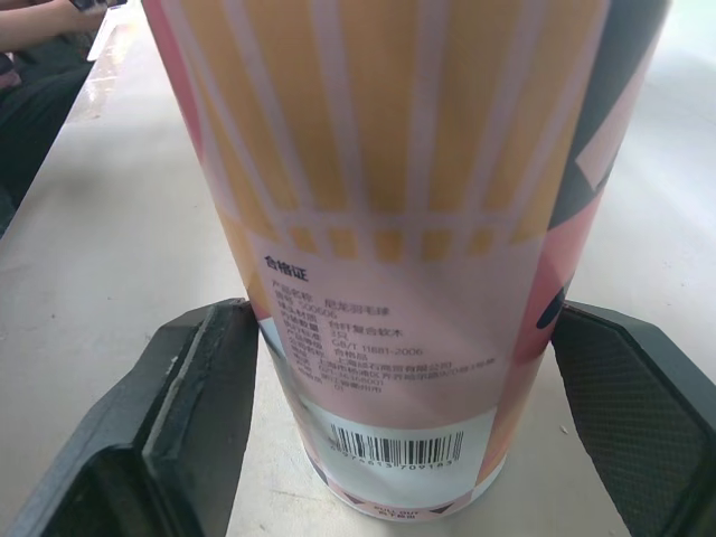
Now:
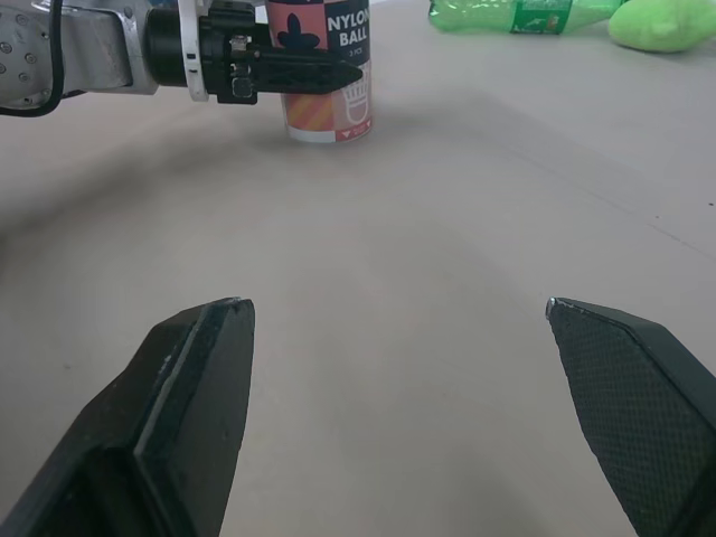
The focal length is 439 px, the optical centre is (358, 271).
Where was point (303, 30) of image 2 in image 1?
out of view
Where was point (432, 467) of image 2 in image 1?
out of view
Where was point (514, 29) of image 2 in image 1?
out of view
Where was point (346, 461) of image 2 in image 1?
out of view
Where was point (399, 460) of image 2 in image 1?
out of view
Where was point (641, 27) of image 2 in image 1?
out of view
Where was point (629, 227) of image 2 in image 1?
out of view
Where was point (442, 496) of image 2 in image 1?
out of view
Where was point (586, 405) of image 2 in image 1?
on the gripper
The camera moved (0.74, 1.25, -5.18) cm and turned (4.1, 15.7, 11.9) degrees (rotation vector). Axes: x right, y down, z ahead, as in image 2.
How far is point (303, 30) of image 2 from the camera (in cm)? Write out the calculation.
Same point in image 1: out of view, so can't triangulate
Estimated depth ≈ 28.0 cm
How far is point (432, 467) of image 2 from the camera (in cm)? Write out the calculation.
Same point in image 1: out of view, so can't triangulate
Estimated depth ≈ 14.1 cm
